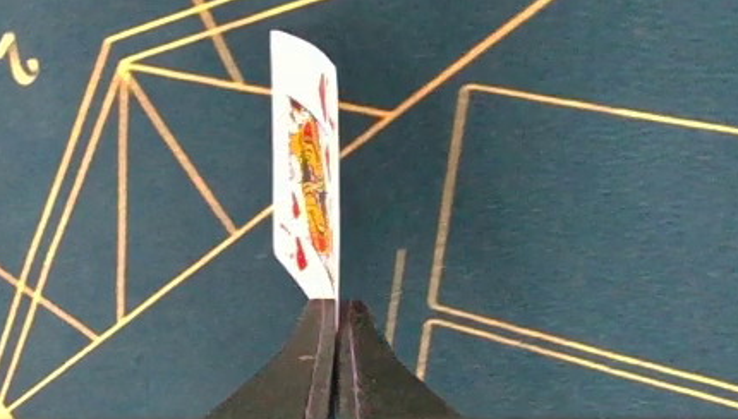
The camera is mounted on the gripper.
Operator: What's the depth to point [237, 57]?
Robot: 200 millimetres
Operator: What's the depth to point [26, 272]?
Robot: 252 millimetres
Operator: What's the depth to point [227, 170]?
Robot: 210 millimetres
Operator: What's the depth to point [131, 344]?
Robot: 242 millimetres
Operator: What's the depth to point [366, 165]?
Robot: 194 millimetres
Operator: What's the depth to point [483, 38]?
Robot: 174 millimetres
